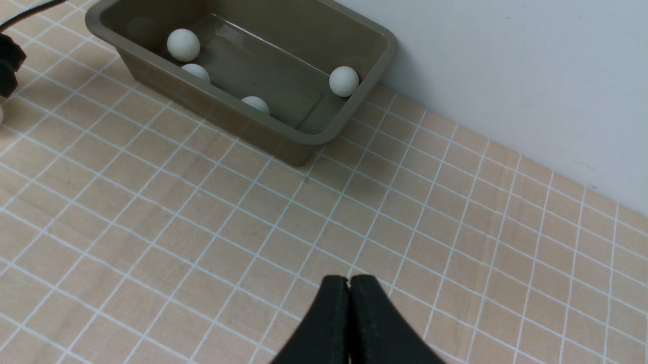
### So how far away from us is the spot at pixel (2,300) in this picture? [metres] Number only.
0.408

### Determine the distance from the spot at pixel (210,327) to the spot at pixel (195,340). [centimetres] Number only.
1.7

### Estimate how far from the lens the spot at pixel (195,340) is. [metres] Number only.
0.422

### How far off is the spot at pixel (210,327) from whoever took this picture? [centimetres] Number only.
43.1

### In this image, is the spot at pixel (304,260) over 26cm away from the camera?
Yep.

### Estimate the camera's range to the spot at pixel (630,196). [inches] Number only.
24.1

